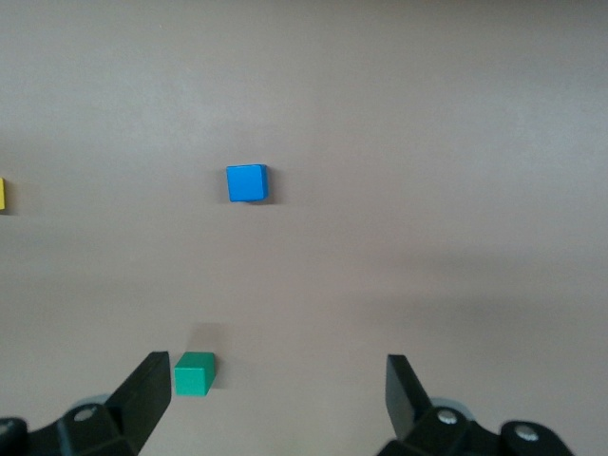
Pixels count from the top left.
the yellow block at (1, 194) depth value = 575 millimetres
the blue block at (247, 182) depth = 510 millimetres
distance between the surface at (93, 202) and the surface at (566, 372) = 812 millimetres
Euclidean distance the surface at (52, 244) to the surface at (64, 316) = 124 millimetres
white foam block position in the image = no white foam block in view
